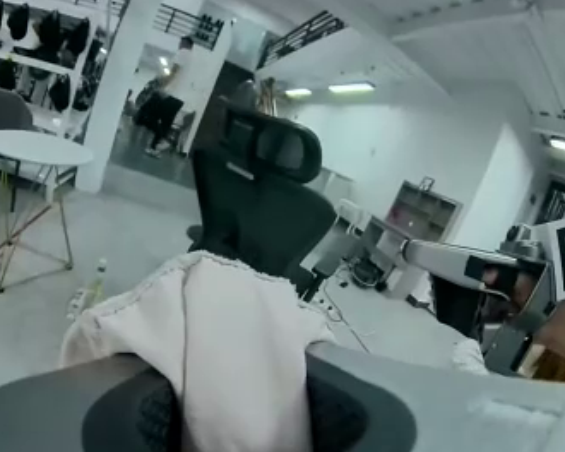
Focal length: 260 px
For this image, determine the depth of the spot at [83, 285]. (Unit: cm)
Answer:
113.7
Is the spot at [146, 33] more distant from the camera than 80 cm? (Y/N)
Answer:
Y
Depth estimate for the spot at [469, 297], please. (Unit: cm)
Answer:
26.2
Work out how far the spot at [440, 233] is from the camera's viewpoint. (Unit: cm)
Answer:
295.8
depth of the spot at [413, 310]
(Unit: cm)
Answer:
290.4
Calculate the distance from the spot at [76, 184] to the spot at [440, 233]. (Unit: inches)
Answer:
157.2
